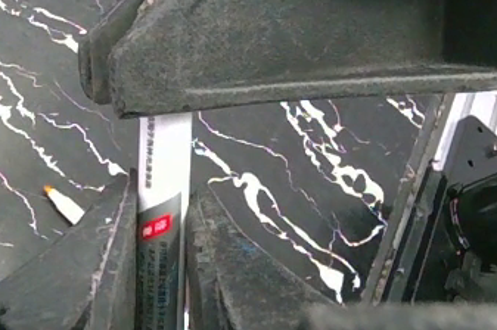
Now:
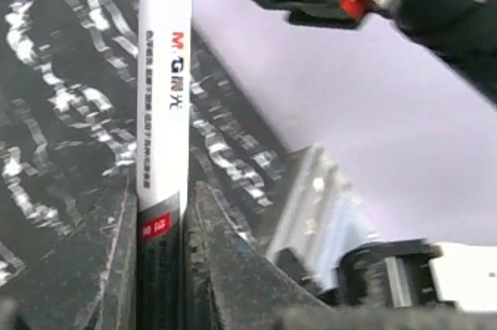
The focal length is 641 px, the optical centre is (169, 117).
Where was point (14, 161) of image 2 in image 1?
hidden
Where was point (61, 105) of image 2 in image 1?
hidden
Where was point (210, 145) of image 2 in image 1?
hidden
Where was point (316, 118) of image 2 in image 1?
out of view
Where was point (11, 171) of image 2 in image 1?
hidden
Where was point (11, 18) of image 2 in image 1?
out of view
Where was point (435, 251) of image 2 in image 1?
out of view
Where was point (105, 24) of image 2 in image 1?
out of view
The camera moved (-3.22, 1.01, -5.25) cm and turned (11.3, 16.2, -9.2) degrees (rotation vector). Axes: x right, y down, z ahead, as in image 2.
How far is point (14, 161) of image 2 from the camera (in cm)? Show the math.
Same point in image 1: hidden, so can't triangulate
Depth: about 42.1 cm
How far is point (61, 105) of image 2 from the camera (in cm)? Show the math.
Same point in image 1: hidden, so can't triangulate
Depth: about 47.9 cm
